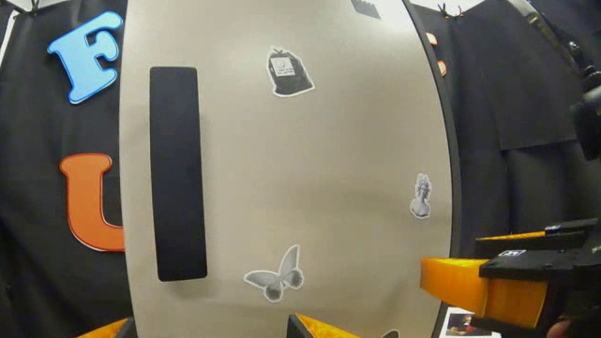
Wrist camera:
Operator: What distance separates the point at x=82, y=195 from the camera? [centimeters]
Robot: 59.6 cm.
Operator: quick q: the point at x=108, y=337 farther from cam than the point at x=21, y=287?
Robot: No.
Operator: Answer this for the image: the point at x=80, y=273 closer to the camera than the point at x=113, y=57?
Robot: Yes.
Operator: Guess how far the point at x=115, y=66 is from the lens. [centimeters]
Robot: 68.4 cm.
